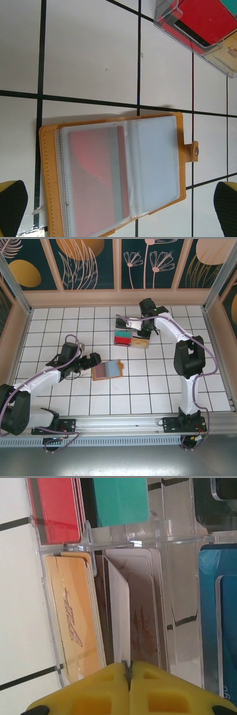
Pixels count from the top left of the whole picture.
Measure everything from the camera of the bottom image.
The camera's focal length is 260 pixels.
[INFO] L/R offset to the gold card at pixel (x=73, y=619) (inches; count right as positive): -1.2
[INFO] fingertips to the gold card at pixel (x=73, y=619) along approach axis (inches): 2.1
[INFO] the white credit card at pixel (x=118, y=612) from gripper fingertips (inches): 1.2
